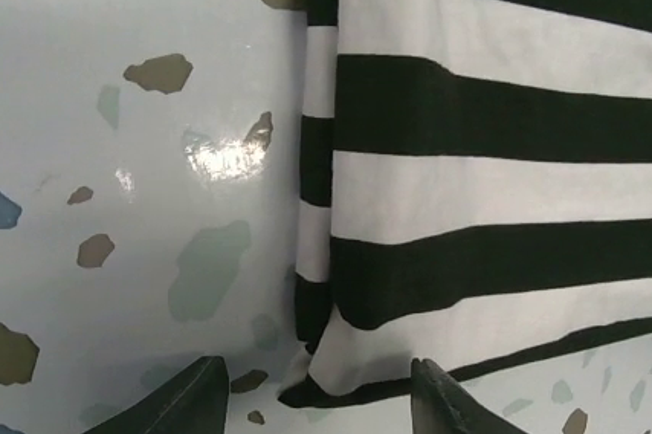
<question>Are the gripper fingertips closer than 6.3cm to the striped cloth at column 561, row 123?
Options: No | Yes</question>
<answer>No</answer>
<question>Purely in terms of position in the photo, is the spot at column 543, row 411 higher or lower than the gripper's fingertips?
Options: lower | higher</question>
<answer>lower</answer>
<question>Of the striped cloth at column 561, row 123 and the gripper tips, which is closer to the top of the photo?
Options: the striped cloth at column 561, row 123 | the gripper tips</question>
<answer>the striped cloth at column 561, row 123</answer>
